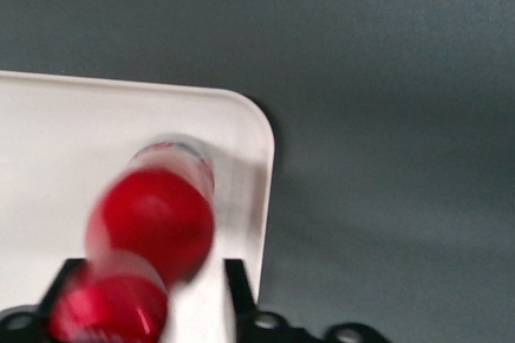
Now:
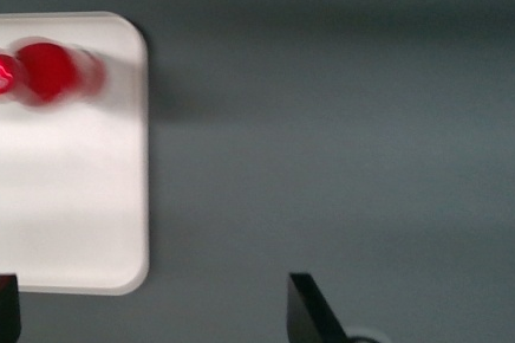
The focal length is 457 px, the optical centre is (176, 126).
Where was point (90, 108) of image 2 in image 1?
hidden
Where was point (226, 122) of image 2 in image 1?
[384, 264]
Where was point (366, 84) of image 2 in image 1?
out of view
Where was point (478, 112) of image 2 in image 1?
out of view
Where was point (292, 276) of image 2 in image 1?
on the gripper
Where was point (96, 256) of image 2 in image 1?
out of view
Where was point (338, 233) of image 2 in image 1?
out of view
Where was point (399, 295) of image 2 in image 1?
out of view
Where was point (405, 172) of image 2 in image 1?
out of view
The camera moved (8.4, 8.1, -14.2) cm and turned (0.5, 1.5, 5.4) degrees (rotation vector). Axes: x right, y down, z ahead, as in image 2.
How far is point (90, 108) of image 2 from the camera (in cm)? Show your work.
Match in image 1: hidden, so can't triangulate
Estimated depth ≈ 43.5 cm
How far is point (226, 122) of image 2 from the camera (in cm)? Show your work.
Match in image 1: (384, 264)
Lens distortion: small
Corrected for the turn = (384, 264) rotated by (-0.5, -1.5, -5.4) degrees = (382, 247)
Disparity in x = 382 - 226 = 156 px
Pixels from centre = 382 - 176 = 206 px
Depth = (focal length × move right - pixels from centre × move ahead) / disparity = (457 × 8.4 - 206 × (-14.2)) / 156 = (3838.8 - (-2925.2)) / 156 = 6764 / 156 = 43.4 cm
